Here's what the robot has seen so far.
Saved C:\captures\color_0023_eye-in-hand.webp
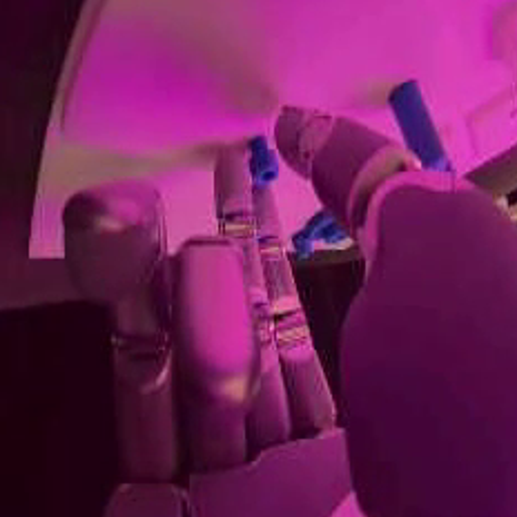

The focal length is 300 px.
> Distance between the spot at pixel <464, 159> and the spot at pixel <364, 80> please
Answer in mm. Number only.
198
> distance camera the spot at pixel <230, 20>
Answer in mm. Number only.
91
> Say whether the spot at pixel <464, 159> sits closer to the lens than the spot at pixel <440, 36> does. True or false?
false
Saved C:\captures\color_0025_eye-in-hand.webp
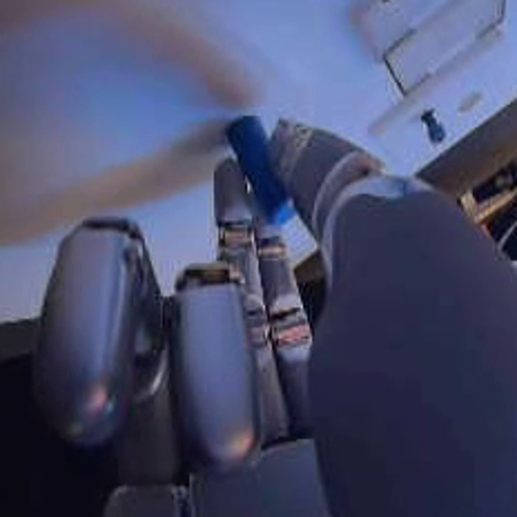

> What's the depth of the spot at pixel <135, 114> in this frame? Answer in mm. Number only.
117
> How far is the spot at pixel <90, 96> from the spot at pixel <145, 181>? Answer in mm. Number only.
55
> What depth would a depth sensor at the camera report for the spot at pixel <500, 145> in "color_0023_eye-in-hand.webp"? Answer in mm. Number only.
253
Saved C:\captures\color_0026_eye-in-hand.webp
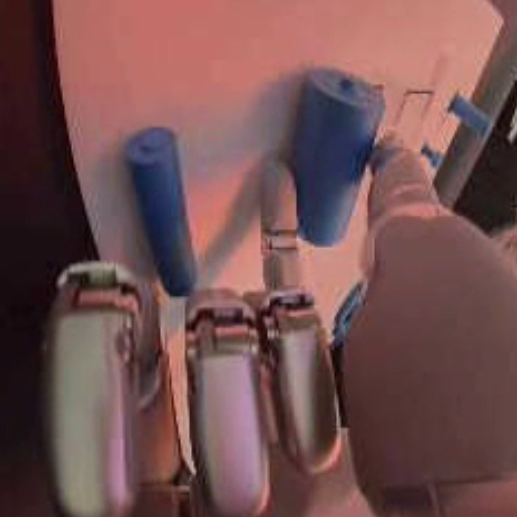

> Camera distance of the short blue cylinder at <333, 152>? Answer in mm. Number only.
112
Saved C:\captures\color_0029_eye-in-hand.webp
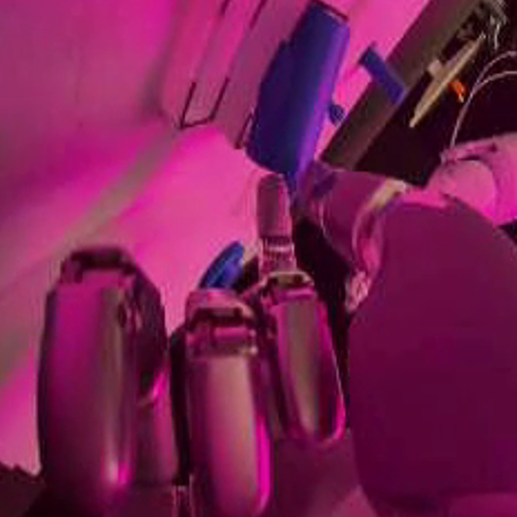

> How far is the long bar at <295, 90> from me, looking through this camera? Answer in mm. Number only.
116
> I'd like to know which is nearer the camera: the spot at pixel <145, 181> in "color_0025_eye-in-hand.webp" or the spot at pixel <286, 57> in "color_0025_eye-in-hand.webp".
spot at pixel <286, 57> in "color_0025_eye-in-hand.webp"
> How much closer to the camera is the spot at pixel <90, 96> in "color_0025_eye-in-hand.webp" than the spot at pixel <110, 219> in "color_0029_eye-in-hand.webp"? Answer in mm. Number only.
34
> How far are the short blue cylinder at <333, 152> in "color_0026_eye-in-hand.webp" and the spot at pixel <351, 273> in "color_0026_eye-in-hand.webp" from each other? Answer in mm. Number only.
199
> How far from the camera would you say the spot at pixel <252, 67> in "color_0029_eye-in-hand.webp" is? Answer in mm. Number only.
116
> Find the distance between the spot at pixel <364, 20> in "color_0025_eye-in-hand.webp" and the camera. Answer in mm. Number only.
115
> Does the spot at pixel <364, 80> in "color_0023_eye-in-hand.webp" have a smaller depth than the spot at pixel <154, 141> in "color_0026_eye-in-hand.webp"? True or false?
false
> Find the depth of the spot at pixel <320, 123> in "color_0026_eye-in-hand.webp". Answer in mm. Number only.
108
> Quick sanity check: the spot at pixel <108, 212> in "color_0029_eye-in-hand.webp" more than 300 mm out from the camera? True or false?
false
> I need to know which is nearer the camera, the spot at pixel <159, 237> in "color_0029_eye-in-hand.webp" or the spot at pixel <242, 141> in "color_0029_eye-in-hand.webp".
spot at pixel <242, 141> in "color_0029_eye-in-hand.webp"
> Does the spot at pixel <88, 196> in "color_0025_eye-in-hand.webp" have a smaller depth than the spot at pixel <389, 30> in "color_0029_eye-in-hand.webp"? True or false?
true
